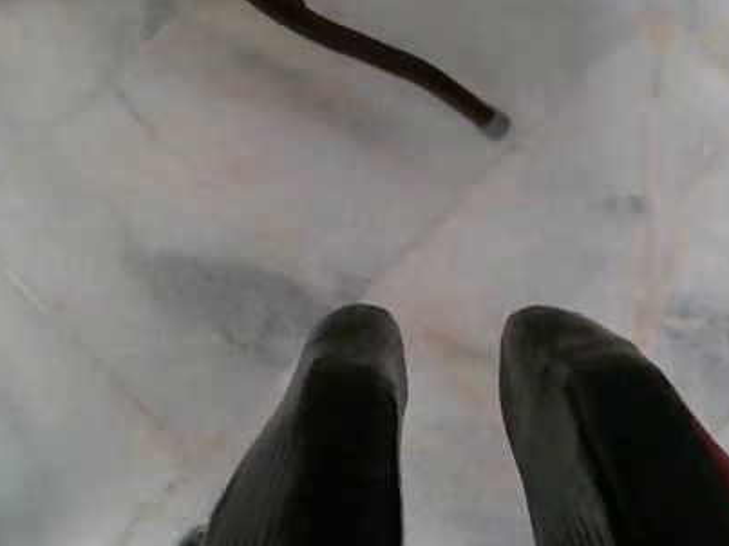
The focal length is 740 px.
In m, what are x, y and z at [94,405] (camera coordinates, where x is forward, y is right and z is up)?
(0.643, -0.241, -0.119)

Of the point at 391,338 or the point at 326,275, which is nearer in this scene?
the point at 391,338

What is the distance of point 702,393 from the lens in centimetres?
69.1

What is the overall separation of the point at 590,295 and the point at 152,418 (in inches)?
16.59

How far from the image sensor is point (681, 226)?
71.7 cm

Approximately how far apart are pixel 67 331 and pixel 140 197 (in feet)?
0.459

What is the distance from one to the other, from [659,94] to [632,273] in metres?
0.190

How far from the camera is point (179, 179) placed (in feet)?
2.253

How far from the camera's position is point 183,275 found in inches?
26.37

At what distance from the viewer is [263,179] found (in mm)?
692

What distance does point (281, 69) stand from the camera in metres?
0.714

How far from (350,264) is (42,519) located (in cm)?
35.3

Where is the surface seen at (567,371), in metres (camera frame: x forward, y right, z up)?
(0.075, 0.021, -0.010)

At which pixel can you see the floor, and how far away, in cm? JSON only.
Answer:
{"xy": [127, 214], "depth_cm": 67.7}

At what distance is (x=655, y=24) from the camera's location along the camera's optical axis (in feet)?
2.506

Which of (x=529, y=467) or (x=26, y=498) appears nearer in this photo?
(x=529, y=467)

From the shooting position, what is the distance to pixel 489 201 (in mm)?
707

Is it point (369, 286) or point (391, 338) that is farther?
point (369, 286)
